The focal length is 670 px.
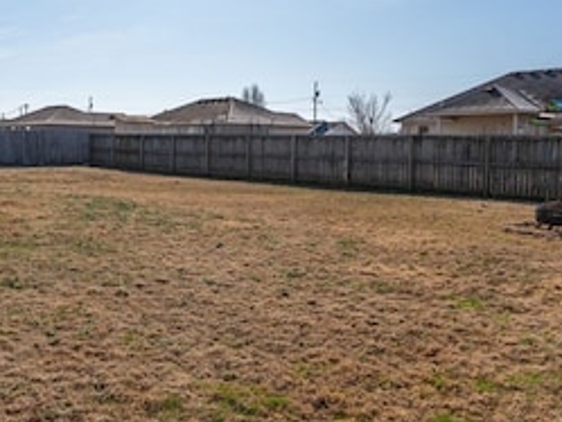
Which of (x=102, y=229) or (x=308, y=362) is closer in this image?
(x=308, y=362)

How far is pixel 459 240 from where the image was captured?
28.8 feet

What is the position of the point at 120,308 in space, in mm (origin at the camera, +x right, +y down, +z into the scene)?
(-1234, 728, 5167)

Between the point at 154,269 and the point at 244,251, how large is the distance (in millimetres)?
1375

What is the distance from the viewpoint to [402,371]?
4.01m

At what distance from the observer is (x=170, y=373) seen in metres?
3.87

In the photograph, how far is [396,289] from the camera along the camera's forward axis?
235 inches

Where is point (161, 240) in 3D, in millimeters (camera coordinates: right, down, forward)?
(-1499, 345, 8345)

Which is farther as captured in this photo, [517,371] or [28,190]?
[28,190]

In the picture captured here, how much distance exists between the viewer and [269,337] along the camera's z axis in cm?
457

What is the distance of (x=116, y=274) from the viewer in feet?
20.7

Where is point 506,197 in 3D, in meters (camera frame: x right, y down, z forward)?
(4.86, -0.34, 14.86)

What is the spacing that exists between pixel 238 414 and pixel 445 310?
2476mm

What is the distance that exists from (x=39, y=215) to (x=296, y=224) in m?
4.04

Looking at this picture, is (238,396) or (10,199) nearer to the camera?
(238,396)

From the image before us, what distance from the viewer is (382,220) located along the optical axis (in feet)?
35.6

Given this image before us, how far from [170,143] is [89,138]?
690 cm

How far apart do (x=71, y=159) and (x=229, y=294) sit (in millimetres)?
25105

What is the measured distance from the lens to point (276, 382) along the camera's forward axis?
3.78 meters

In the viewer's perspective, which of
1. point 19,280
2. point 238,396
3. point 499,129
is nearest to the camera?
point 238,396

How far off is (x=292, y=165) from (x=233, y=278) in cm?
1368

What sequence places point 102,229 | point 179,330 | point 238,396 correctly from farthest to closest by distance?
point 102,229 → point 179,330 → point 238,396

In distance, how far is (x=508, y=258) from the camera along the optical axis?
7.54 metres
